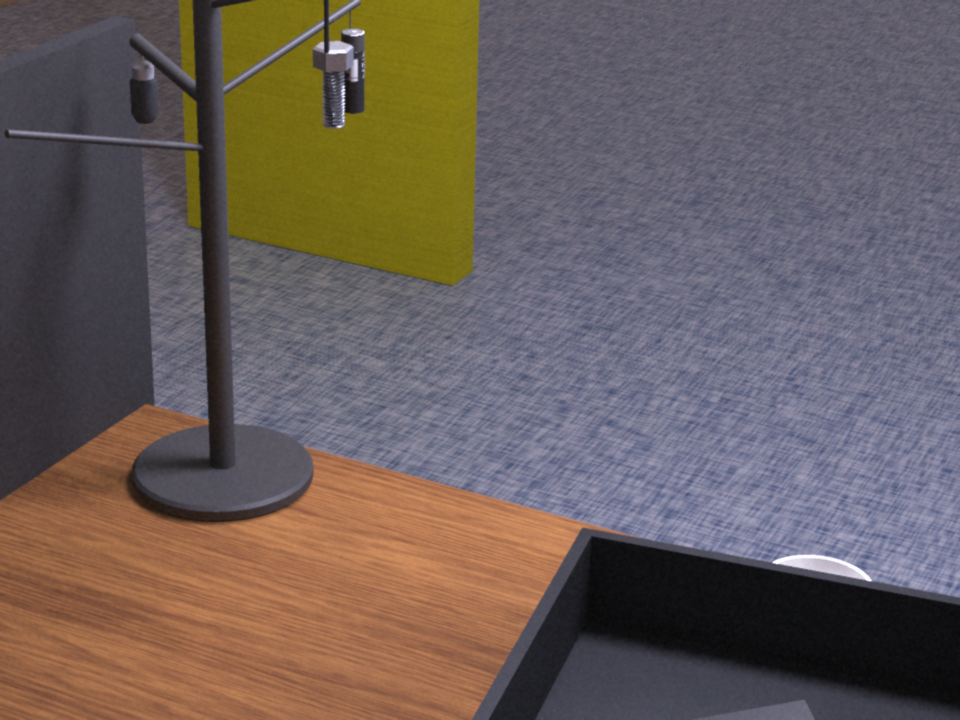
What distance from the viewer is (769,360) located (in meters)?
3.451

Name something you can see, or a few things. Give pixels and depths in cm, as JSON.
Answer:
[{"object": "bolt", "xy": [333, 79], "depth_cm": 141.2}]

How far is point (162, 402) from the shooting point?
10.670 feet

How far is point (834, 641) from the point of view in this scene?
1.415m

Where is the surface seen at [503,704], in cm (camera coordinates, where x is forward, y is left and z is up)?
(127.1, -1.5, -21.7)

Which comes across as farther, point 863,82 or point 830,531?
point 863,82

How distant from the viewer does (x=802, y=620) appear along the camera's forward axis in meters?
1.416

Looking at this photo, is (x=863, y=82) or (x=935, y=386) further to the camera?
(x=863, y=82)

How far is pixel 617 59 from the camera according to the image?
16.440 feet

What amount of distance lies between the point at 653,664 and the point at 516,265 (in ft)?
7.905

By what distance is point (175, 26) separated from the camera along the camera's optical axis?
16.987ft

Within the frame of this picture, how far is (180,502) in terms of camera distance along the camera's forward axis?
1595 mm

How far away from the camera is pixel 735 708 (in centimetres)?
138.0

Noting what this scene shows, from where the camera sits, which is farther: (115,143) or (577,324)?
(577,324)

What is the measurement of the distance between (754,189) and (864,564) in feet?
4.919

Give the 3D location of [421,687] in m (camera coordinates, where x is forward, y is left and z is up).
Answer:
(1.399, 0.041, -0.227)

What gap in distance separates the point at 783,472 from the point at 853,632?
5.559 ft

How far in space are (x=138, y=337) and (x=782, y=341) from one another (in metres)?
1.958
